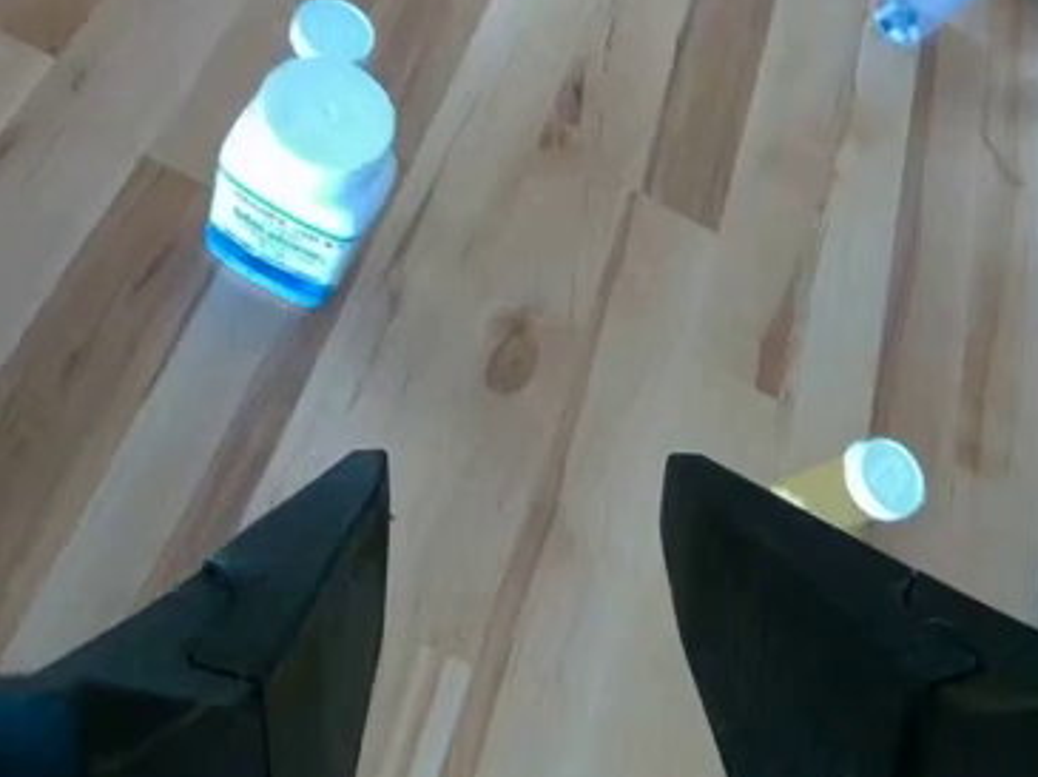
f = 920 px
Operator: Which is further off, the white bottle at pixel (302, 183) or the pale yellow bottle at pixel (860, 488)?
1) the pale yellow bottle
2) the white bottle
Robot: 1) the pale yellow bottle
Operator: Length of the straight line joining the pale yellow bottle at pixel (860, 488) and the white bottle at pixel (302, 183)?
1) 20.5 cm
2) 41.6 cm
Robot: 1) 20.5 cm
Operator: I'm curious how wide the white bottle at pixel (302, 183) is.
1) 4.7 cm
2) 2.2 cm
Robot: 1) 4.7 cm
